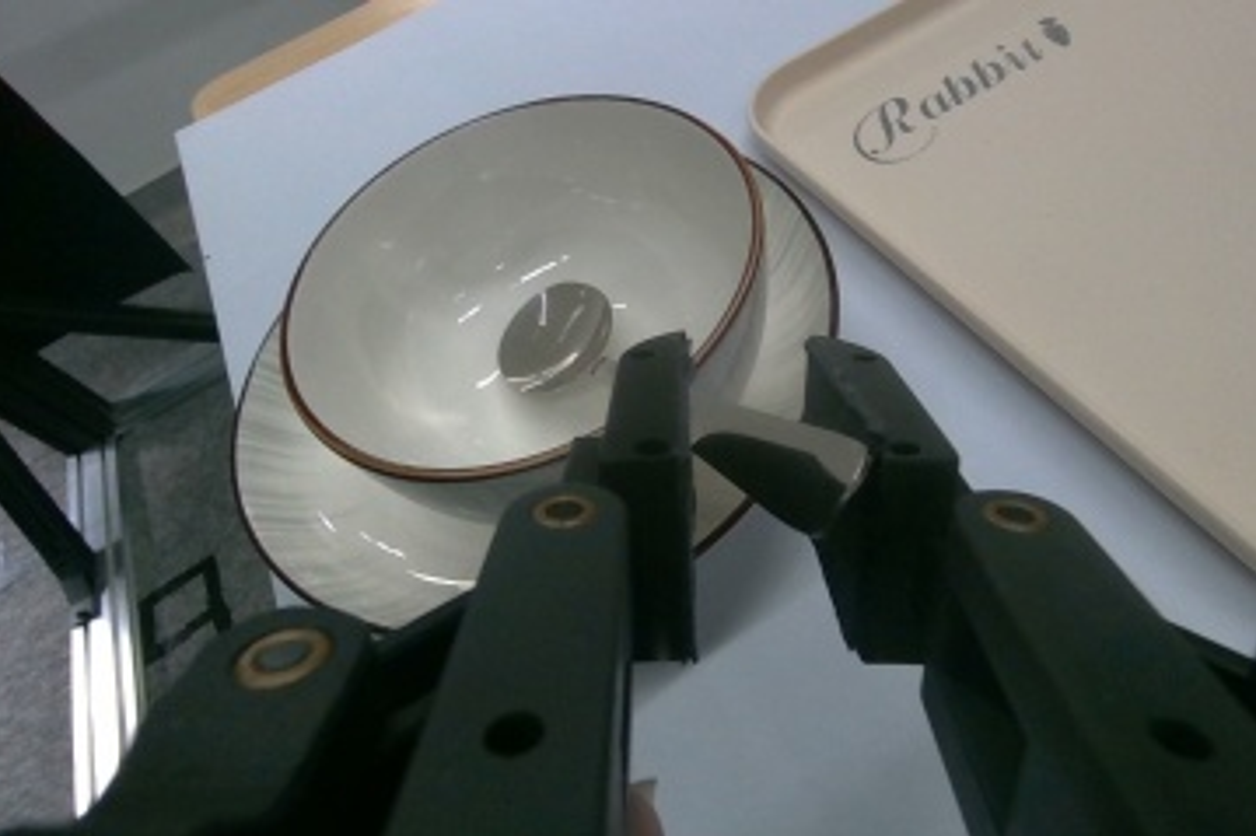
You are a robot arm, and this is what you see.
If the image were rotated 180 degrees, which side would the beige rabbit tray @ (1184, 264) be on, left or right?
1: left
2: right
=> 1: left
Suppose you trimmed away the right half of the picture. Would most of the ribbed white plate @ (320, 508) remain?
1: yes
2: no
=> 1: yes
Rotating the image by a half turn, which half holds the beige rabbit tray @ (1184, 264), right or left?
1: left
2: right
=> 1: left
